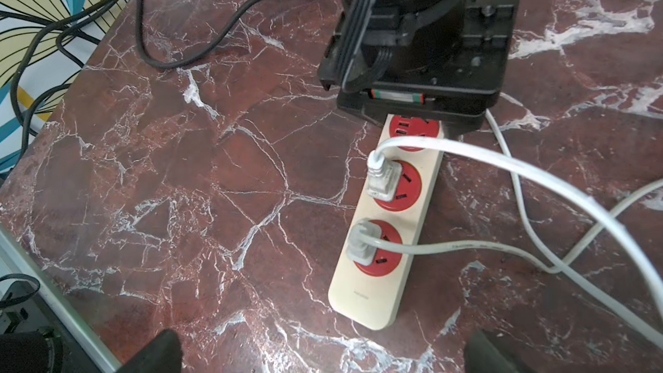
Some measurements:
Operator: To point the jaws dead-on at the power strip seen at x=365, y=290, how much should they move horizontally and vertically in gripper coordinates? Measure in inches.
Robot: 1.1 in to the right, 2.8 in down.
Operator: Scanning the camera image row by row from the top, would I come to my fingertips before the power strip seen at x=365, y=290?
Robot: No.
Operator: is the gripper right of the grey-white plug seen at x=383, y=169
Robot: No.
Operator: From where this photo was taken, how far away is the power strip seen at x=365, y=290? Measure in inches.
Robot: Approx. 8.1 in.
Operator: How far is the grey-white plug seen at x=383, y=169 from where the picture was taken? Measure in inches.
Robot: Approx. 7.9 in.
